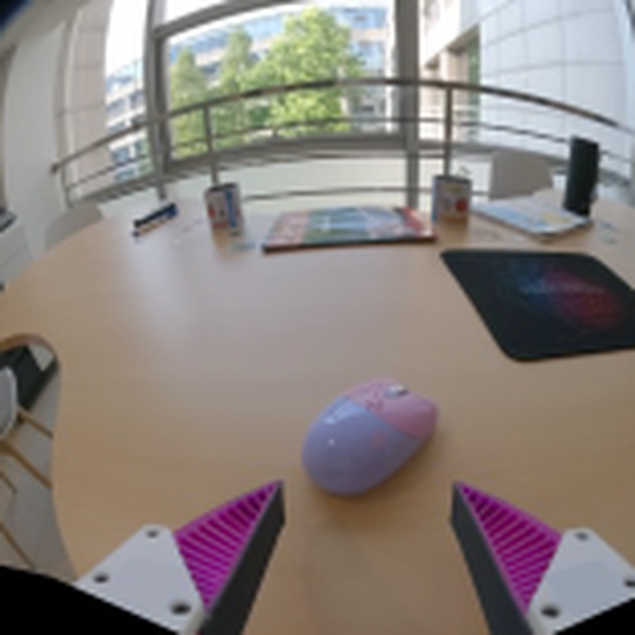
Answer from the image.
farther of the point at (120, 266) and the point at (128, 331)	point at (120, 266)
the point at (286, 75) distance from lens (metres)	1.628
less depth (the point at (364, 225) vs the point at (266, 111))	point at (364, 225)
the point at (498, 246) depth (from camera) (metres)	0.510
